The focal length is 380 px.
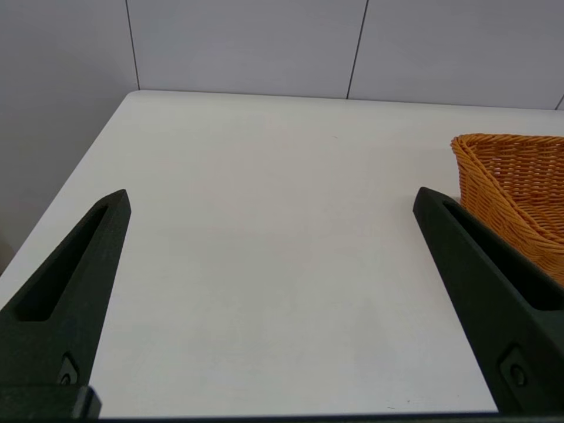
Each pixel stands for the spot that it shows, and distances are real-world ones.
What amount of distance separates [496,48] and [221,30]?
0.48m

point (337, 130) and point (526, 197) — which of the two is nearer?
point (526, 197)

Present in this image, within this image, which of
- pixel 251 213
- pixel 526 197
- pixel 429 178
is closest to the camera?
pixel 251 213

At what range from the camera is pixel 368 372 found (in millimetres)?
310

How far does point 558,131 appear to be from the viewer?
71.6 centimetres

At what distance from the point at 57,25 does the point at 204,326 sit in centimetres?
58.2

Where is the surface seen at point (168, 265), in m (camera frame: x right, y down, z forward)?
(-0.113, 0.054, 0.367)

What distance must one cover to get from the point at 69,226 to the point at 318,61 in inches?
19.59

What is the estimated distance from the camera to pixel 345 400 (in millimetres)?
289

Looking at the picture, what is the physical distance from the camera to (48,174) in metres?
0.78

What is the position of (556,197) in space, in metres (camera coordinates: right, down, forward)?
(0.337, -0.017, 0.496)

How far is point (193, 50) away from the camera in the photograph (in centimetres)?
64.5

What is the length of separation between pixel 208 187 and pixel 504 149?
0.35m

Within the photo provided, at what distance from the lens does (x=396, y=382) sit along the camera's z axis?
1.006 feet

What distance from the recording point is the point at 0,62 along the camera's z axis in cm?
62.8

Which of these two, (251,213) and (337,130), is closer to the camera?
(251,213)

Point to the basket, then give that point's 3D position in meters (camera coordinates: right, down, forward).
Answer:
(544, 200), at (0.325, -0.013, 0.497)

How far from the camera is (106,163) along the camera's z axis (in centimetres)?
48.6
